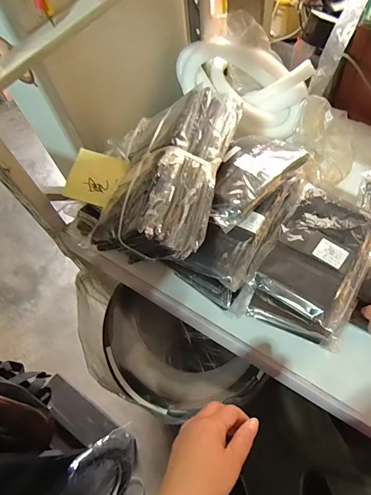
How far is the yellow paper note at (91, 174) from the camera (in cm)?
55.3
